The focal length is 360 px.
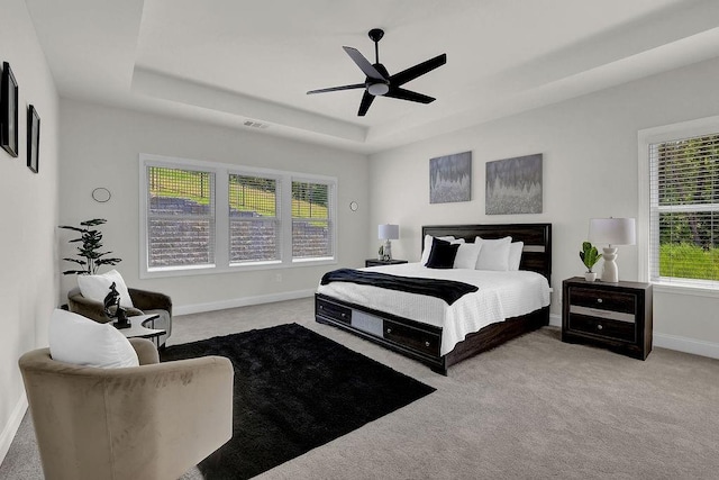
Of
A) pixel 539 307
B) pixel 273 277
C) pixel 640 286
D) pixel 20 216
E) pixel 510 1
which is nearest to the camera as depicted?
pixel 20 216

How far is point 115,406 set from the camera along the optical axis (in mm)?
1299

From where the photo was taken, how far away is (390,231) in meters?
6.11

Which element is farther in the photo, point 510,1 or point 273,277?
point 273,277

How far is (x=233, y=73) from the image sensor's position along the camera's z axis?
4.04m

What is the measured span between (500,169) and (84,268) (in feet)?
17.7

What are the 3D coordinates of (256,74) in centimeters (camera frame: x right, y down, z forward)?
(-118, -189, 407)

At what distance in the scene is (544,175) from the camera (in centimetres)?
452

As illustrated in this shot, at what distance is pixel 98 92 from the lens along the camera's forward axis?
394 centimetres

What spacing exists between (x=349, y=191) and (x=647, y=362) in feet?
16.4

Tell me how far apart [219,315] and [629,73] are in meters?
5.53

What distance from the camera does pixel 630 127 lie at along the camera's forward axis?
3.77m

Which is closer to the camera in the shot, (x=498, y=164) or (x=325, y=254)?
(x=498, y=164)

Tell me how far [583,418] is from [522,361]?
96cm

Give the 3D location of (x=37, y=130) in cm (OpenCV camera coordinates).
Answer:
(-242, -82, 267)

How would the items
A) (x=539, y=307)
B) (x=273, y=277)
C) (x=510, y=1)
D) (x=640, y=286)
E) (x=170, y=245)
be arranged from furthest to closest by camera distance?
(x=273, y=277) → (x=170, y=245) → (x=539, y=307) → (x=640, y=286) → (x=510, y=1)

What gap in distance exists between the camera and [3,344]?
6.23 feet

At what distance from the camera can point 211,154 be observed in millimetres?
5176

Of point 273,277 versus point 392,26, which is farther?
point 273,277

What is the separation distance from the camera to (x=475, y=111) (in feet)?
15.3

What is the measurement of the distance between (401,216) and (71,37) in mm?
4891

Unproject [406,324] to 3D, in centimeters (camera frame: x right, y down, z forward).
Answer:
(43, 77, 325)

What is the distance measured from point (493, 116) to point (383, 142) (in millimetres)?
1907
